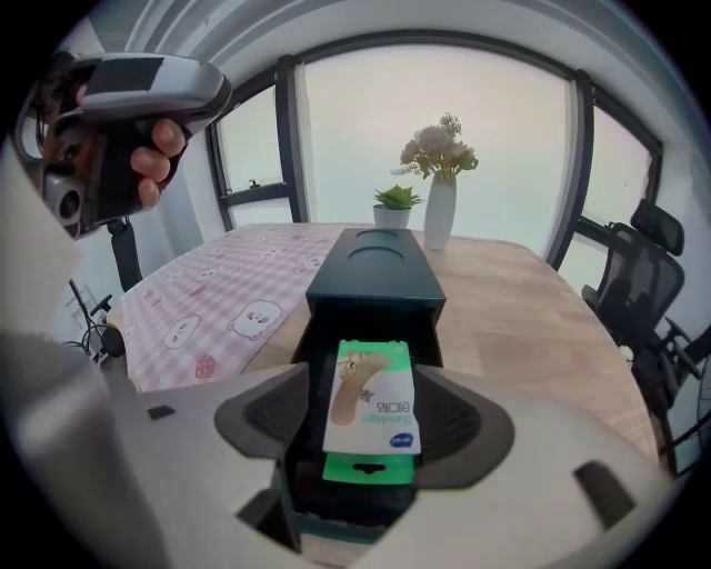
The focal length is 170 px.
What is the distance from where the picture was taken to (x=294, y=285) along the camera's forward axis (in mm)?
313

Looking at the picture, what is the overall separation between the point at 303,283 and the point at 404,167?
37.1 cm

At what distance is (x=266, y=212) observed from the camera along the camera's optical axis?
47.72 inches

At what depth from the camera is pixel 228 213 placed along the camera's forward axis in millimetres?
1339

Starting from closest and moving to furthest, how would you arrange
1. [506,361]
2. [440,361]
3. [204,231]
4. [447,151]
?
1. [440,361]
2. [506,361]
3. [447,151]
4. [204,231]

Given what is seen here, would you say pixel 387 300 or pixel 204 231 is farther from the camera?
pixel 204 231

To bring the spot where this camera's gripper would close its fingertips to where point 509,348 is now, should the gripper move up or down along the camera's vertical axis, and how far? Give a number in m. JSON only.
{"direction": "down", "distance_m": 0.032}

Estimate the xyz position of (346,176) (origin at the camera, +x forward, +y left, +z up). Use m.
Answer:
(0.936, 0.076, 0.677)

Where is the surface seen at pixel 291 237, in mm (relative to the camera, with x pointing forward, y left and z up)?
(556, 235, 168)

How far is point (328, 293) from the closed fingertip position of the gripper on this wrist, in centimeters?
8.5

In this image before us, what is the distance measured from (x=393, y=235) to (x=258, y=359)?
31.0 centimetres

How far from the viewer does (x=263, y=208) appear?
1.194 m

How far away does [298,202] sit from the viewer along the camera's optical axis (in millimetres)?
1010

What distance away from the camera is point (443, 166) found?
30.9 centimetres

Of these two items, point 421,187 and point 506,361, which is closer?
point 506,361

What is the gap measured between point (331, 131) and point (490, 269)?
109.7cm

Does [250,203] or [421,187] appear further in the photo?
[250,203]

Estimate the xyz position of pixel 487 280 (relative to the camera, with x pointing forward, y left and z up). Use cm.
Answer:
(30.4, -27.2, 0.9)

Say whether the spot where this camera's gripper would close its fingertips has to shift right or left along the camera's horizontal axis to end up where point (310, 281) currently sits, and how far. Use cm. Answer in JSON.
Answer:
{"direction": "left", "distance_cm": 8.6}

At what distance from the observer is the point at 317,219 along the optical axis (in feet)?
3.856

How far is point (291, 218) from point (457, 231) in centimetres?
109.0

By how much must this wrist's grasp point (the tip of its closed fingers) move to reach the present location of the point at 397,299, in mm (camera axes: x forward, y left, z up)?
(61, -46, 38)

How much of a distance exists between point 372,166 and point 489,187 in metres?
0.664

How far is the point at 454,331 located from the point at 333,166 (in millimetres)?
1114

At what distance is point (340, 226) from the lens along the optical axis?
0.642 m

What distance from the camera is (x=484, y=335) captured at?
0.196 m

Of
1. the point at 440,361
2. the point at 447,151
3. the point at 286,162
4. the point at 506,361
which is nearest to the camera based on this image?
the point at 440,361
